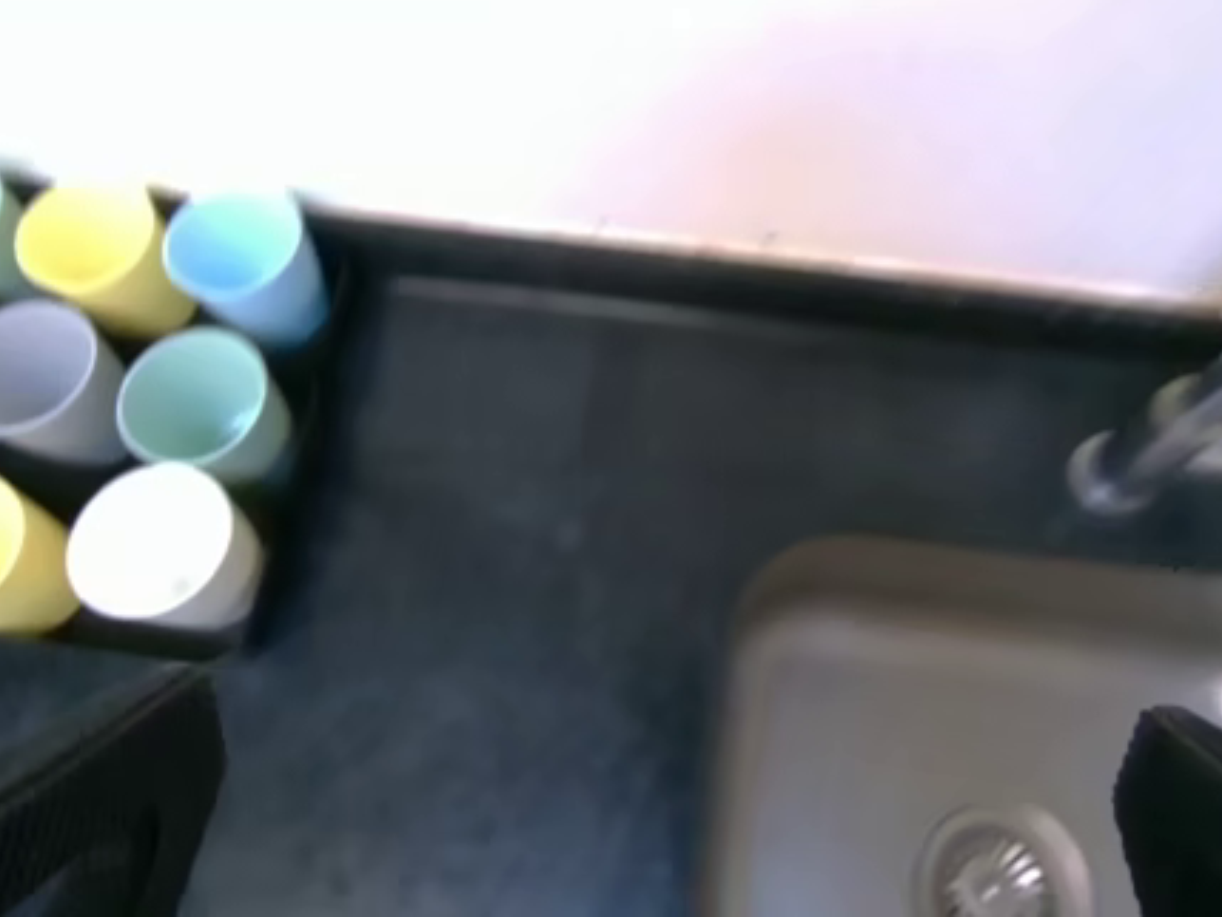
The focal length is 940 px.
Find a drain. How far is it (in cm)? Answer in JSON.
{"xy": [998, 861], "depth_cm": 48.1}
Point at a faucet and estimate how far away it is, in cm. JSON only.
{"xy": [1132, 459], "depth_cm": 50.9}
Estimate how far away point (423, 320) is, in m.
0.601
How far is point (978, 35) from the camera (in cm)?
40.4
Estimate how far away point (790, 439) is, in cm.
57.1
